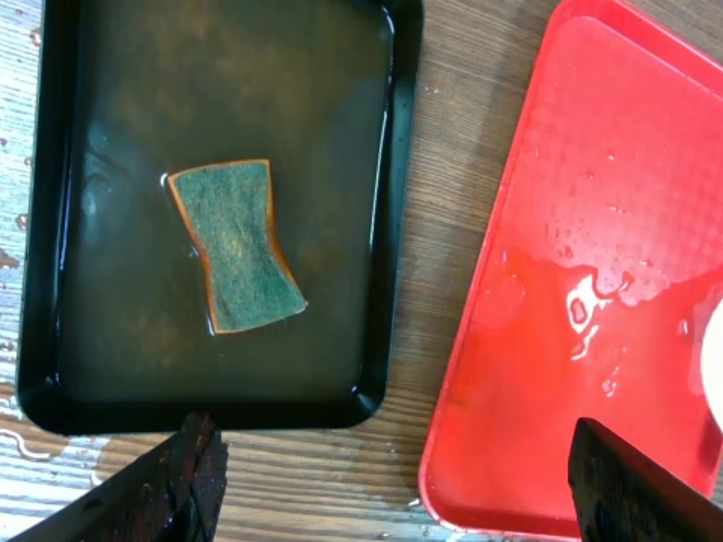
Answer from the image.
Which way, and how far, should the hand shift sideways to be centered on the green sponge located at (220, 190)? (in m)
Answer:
Approximately 0.093 metres to the left.
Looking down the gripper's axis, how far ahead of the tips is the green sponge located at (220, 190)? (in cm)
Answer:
18.0 centimetres ahead.
